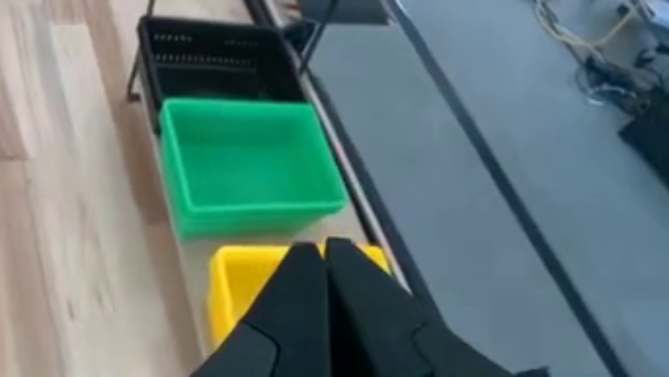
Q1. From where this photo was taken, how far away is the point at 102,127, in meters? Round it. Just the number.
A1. 0.6

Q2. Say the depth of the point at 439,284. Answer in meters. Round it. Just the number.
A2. 1.9

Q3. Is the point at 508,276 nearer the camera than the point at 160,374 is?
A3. No

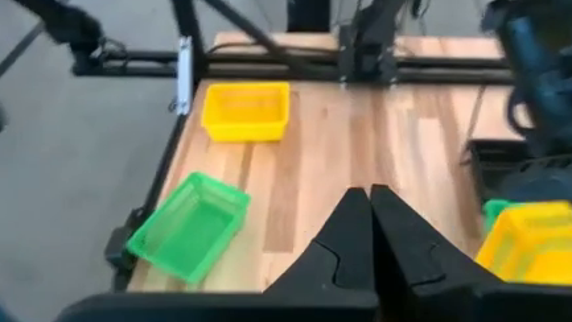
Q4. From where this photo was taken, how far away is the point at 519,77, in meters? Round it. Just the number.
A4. 0.3

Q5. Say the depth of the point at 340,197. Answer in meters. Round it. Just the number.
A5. 0.7

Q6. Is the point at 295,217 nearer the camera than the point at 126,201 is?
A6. Yes

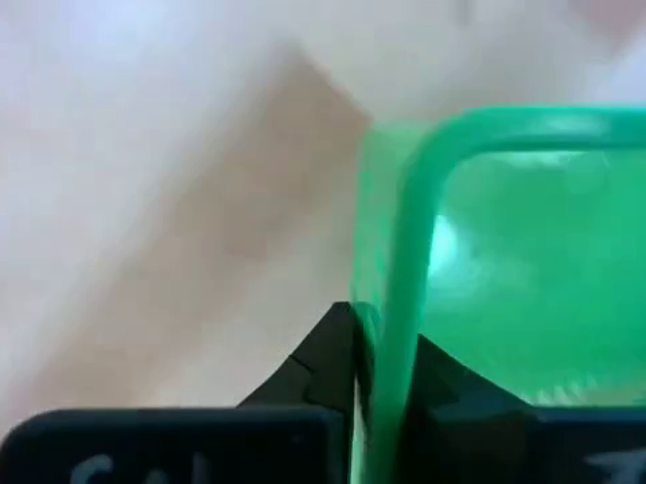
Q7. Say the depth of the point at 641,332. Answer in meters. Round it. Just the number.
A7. 0.2

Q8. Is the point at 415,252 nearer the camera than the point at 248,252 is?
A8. Yes

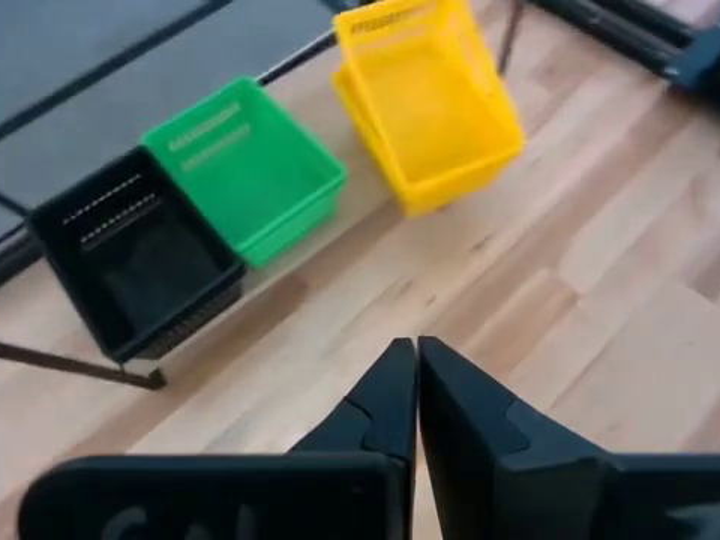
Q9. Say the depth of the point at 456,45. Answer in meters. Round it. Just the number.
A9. 0.4

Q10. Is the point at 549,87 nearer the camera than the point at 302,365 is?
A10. No

